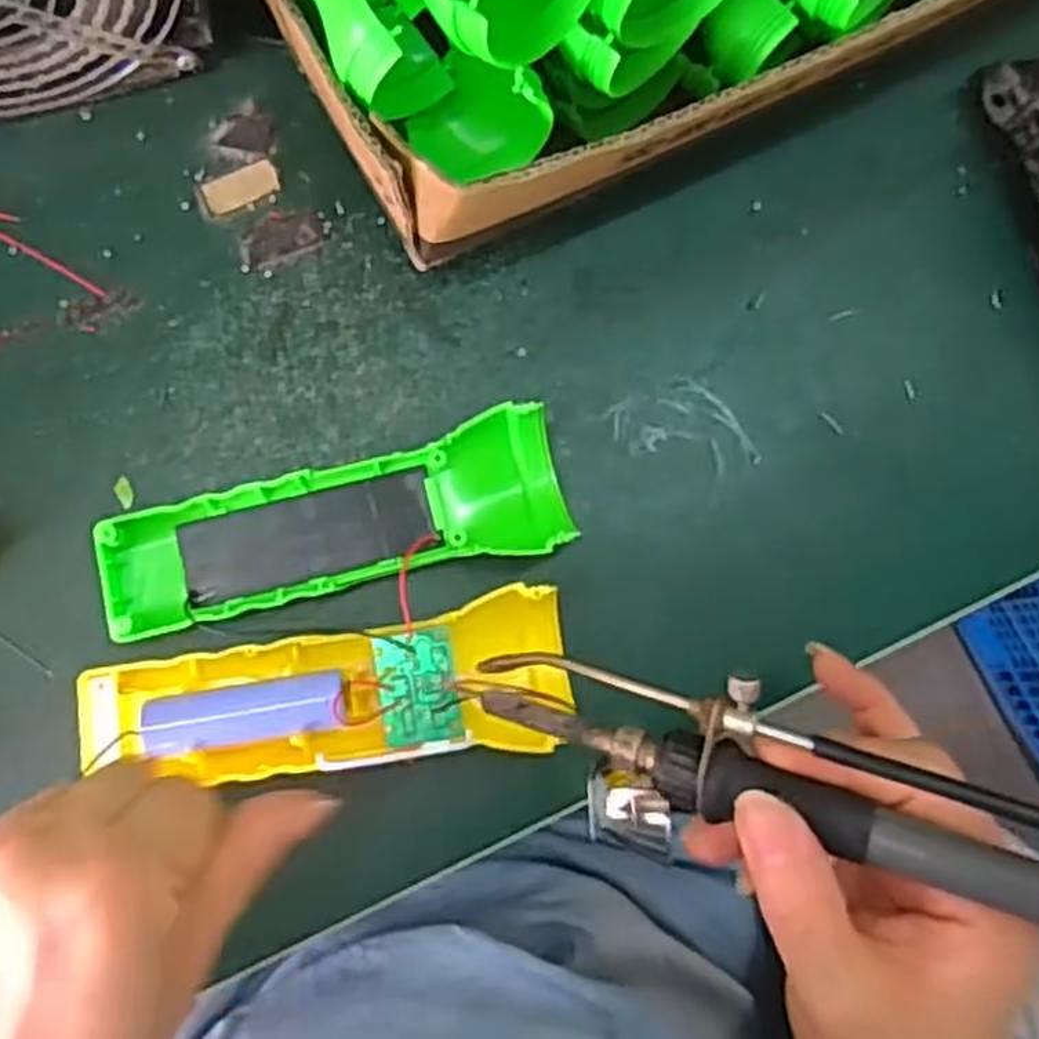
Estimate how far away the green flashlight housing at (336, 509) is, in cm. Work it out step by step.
Opposite edges: (98, 582), (555, 469)
True size: about 16.7 cm
Apparent size = sqrt((555 - 98)^2 + (582 - 469)^2) = 471 px
Focal length: about 950 px
Distance = focal length * true size / apparent size = 950 * 16.7 / 471 = 33.7 cm
